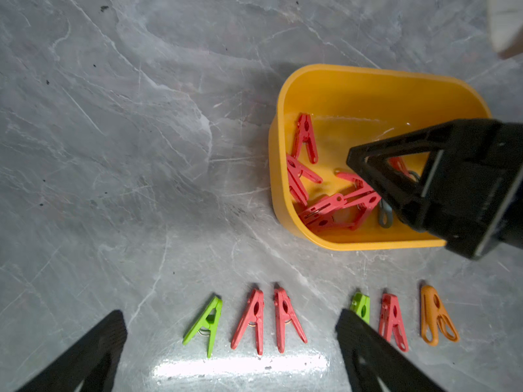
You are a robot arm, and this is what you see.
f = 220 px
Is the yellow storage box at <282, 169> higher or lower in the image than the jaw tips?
higher

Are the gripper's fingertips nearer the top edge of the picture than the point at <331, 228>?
no

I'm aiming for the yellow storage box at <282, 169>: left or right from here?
right

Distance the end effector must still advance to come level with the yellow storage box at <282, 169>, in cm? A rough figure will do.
11 centimeters

